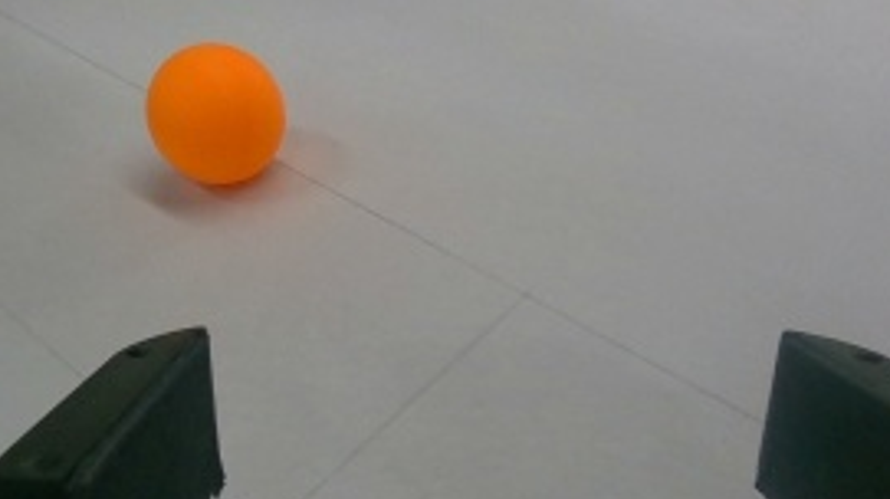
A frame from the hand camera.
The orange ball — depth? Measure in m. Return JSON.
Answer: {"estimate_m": 0.198}
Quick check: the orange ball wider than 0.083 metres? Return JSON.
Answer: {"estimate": false}
